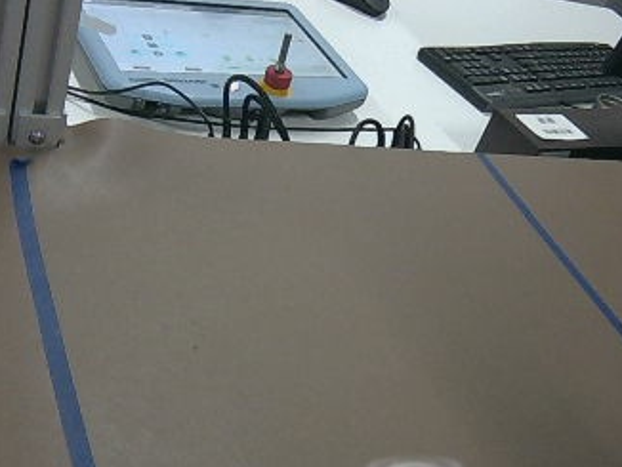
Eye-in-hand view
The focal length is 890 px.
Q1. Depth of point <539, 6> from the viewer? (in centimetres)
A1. It's roughly 153.9 centimetres from the lens.

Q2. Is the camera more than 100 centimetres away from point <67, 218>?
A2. No

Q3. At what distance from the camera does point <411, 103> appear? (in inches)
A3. Close to 42.3 inches.

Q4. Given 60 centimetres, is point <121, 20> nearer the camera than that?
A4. No

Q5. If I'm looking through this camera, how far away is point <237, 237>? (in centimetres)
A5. Roughly 58.3 centimetres from the viewpoint.

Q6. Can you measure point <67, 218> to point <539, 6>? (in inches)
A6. About 47.2 inches.

